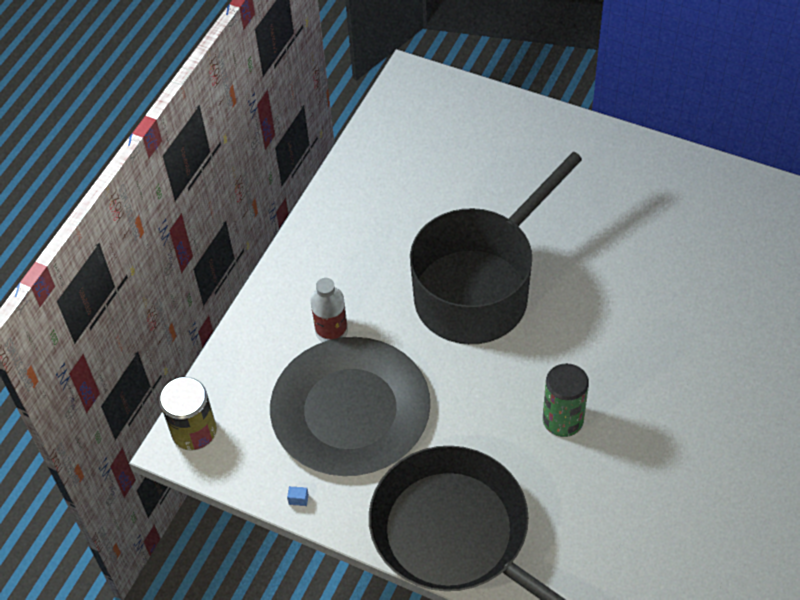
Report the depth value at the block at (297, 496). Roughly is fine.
Close to 2.2 m.
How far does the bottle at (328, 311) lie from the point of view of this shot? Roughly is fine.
That's 2.3 m.
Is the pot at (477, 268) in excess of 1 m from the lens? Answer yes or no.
Yes
